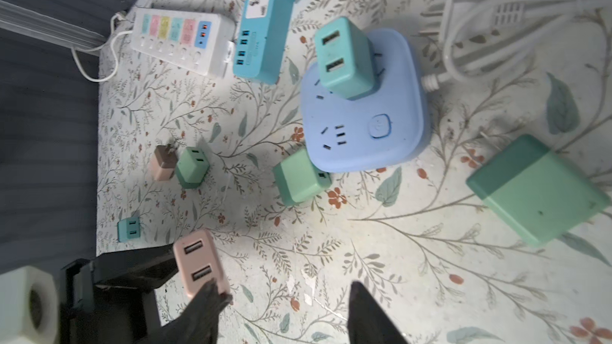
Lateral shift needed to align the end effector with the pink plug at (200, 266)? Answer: Probably 2.1 inches left.
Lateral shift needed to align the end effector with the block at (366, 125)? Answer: Probably 2.6 inches right.
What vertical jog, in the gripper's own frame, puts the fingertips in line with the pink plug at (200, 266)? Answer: It's 2.2 inches down.
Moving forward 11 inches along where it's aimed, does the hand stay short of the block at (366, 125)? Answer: No.
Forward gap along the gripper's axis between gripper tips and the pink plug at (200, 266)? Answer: About 2.3 inches, forward only.
